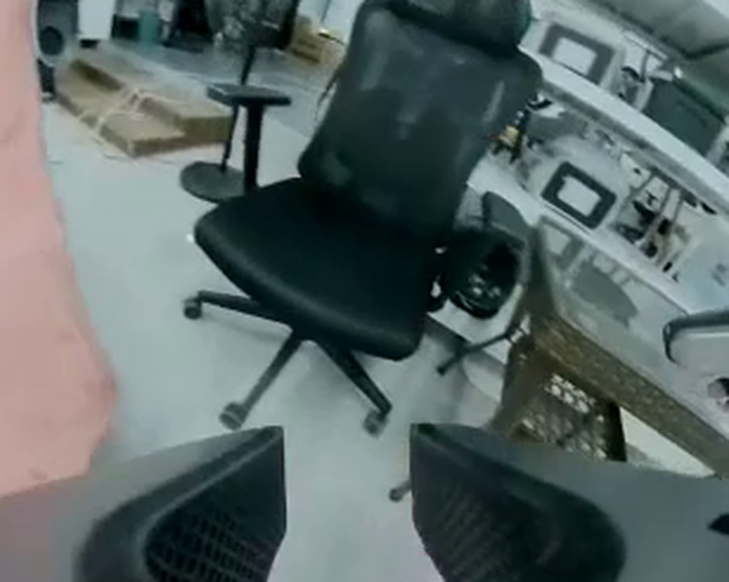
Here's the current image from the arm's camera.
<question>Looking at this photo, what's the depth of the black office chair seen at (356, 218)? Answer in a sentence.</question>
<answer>The black office chair seen at (356, 218) is at a depth of 0.890m.</answer>
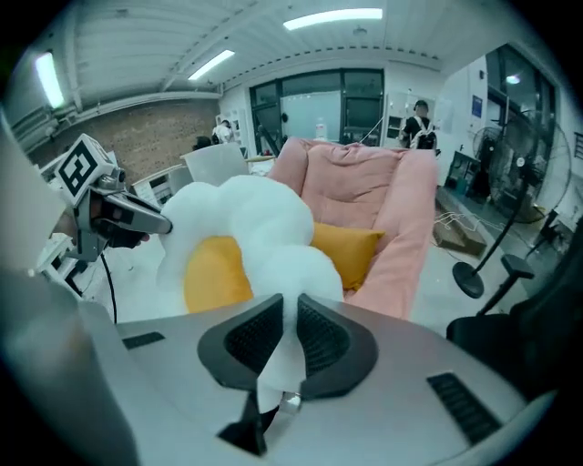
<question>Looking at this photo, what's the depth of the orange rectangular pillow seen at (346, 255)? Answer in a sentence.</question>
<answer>The orange rectangular pillow seen at (346, 255) is at a depth of 0.355m.</answer>
